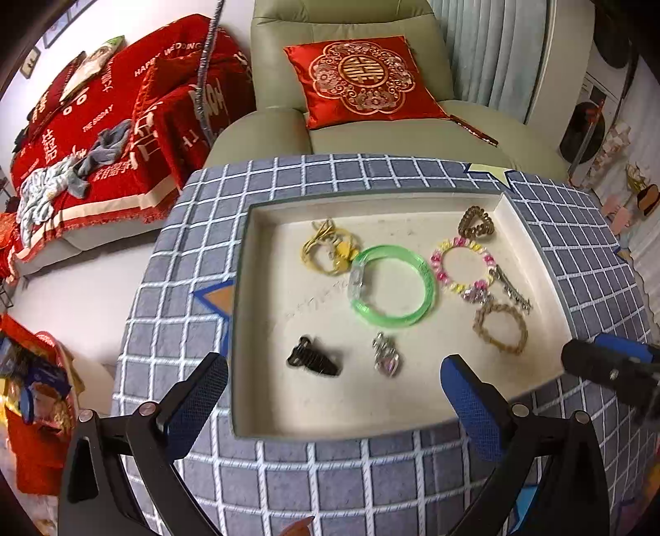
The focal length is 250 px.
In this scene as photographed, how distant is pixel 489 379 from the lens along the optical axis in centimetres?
17.2

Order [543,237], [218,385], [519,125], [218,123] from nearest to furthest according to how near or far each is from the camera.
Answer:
[218,385]
[543,237]
[519,125]
[218,123]

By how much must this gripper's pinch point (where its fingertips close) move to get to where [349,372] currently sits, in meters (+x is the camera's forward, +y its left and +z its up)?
(0.054, -0.013, -0.034)

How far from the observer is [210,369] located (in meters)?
0.088

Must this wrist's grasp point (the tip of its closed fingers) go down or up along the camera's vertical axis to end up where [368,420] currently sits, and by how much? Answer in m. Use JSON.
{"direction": "down", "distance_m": 0.067}

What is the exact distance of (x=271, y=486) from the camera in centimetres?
14.2

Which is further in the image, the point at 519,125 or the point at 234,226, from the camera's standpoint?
the point at 519,125

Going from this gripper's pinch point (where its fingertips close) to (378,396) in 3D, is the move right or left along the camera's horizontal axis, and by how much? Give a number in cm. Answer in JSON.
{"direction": "right", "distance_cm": 3.4}

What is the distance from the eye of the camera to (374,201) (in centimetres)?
25.0

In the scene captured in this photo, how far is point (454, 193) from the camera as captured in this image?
9.59 inches

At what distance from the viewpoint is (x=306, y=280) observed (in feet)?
0.741

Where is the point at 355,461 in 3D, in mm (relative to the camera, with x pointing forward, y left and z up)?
(152, -17, -131)

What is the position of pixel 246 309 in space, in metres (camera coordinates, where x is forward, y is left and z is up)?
(0.201, 0.071, -0.023)

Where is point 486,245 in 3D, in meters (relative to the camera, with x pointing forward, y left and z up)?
(0.239, -0.167, 0.039)

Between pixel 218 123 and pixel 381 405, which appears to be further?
pixel 218 123

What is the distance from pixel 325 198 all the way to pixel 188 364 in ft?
0.673

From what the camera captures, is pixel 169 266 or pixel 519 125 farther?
pixel 519 125

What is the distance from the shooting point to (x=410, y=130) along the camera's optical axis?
1.803ft

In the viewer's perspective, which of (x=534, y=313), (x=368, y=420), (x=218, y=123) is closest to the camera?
(x=368, y=420)

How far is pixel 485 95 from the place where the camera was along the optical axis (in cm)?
67.1

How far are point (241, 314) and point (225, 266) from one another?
7.8 centimetres

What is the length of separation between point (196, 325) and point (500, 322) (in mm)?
283

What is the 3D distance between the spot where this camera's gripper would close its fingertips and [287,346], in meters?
0.077

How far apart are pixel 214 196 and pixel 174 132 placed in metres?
0.464

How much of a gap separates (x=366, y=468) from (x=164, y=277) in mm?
273

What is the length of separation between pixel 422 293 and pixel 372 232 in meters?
0.081

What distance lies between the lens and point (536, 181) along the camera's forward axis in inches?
11.99
